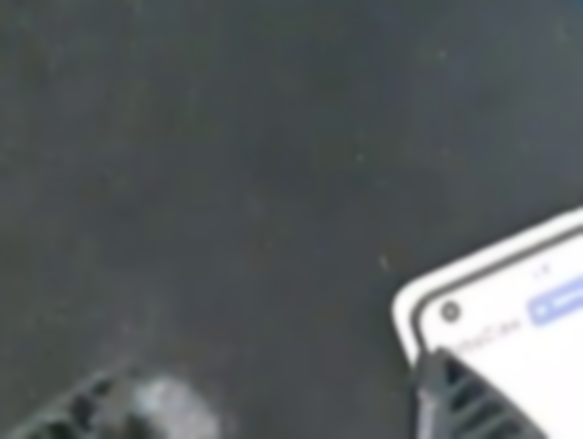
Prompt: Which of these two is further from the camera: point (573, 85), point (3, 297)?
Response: Comparing point (3, 297) and point (573, 85), the more distant object is point (573, 85).

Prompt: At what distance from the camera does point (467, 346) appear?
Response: From the lens, point (467, 346) is about 25.3 centimeters away.

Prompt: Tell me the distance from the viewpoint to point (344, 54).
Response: The range from the camera to point (344, 54) is 25.4 centimeters.

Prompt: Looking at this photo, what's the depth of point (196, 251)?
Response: From the viewpoint of this photo, point (196, 251) is 23.8 centimeters away.

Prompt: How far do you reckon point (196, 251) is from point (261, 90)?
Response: Going straight from point (196, 251) to point (261, 90) covers 4.5 centimeters.

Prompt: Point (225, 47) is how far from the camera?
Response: Point (225, 47) is at a depth of 24.5 centimeters.

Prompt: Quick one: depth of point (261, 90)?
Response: In this image, the depth of point (261, 90) is roughly 24.7 centimeters.

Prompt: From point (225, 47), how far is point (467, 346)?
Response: The direct distance between point (225, 47) and point (467, 346) works out to 9.9 centimeters.

